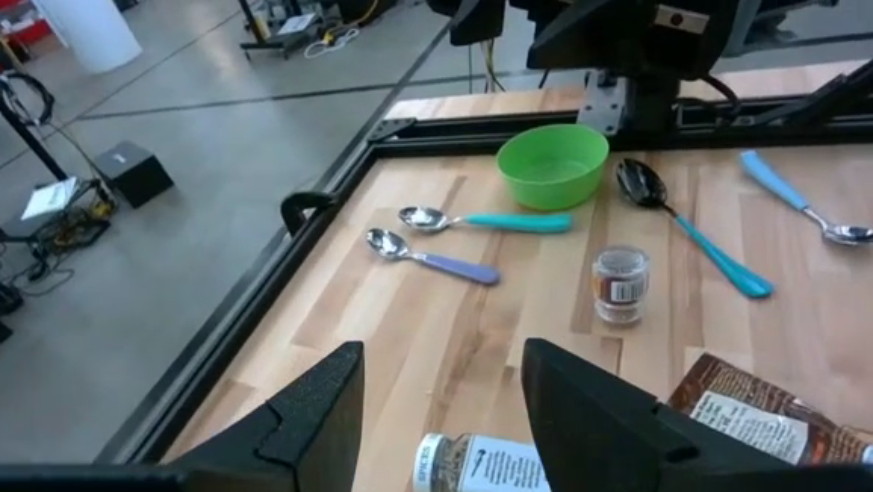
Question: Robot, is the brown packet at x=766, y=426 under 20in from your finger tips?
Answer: Yes.

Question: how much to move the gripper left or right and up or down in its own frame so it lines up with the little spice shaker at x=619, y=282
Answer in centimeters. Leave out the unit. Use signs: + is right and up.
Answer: +15.8, -7.9

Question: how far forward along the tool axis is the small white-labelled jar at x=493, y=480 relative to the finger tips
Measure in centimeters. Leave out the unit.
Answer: 14.4

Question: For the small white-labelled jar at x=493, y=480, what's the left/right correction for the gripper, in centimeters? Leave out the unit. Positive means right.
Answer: +4.8

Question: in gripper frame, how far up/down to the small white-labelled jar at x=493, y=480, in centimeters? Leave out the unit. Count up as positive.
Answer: -16.7

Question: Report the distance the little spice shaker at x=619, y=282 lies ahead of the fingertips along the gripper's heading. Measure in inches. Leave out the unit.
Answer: 10.1

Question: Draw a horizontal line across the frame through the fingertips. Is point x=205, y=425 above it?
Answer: No.

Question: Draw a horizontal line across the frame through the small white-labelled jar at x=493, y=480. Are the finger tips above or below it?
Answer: Above.

